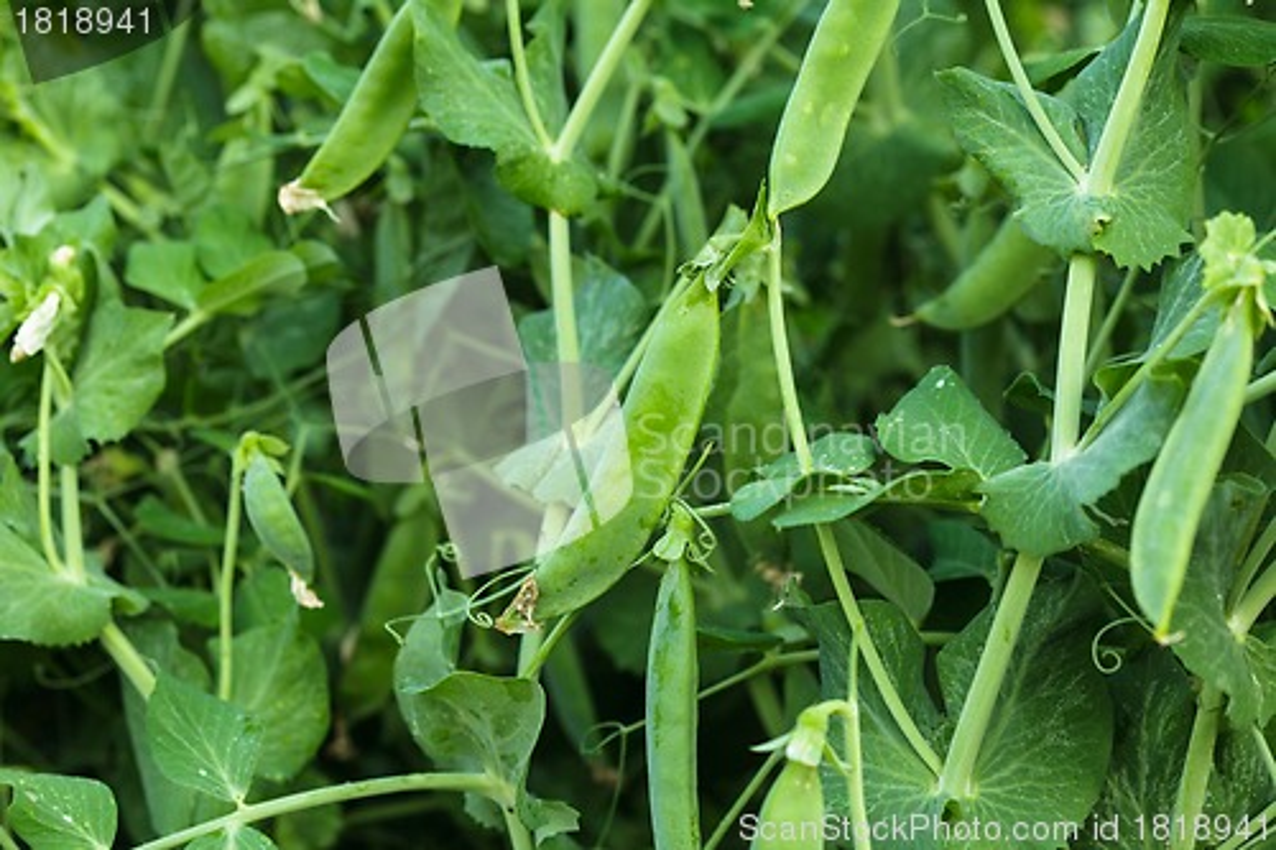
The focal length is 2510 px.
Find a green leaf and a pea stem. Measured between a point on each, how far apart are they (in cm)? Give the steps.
Green leaf: pixel (1037, 718), depth ≈ 54.4 cm
Pea stem: pixel (823, 529), depth ≈ 54.2 cm
Difference across the image ≈ 6.2 cm
Depth difference = 54.4 − 54.2 = 0.2 cm
Total distance = √(difference across the image² + depth difference²) = √(6.2² + 0.2²) = 6.2 cm
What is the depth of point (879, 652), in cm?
55.0
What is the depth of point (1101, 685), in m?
0.547
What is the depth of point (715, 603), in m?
0.674
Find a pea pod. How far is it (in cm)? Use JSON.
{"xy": [646, 463], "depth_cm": 54.5}
